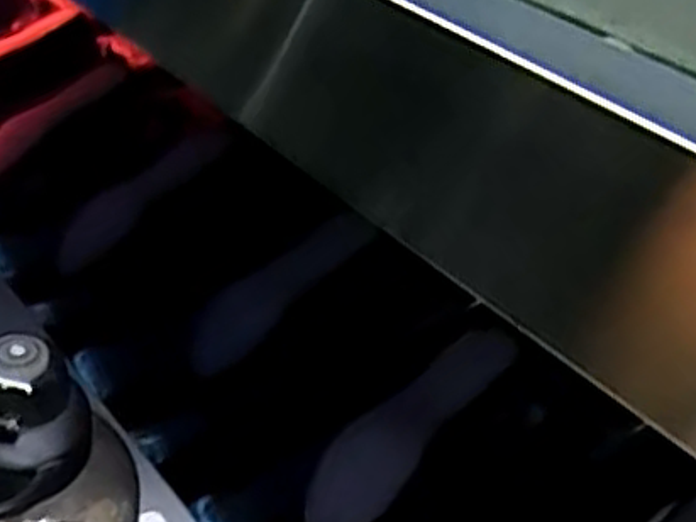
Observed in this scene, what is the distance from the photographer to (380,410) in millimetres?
781

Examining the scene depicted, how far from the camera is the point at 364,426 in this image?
77.7cm

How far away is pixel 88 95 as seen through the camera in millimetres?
1017

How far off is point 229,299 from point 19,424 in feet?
1.391

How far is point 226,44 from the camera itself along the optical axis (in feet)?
1.649

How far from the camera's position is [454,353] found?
0.794m

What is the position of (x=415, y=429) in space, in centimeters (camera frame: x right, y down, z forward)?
(4.8, 12.4, 76.1)

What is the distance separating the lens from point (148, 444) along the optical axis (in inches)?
29.69

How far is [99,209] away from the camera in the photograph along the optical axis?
932mm

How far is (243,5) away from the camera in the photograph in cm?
49.2

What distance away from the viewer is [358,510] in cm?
72.8

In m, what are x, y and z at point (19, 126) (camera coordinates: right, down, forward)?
(-0.343, -0.141, 1.006)

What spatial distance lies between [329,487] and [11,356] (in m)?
0.346

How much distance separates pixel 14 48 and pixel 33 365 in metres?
0.757

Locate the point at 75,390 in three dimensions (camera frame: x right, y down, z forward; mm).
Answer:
(-129, 62, 463)
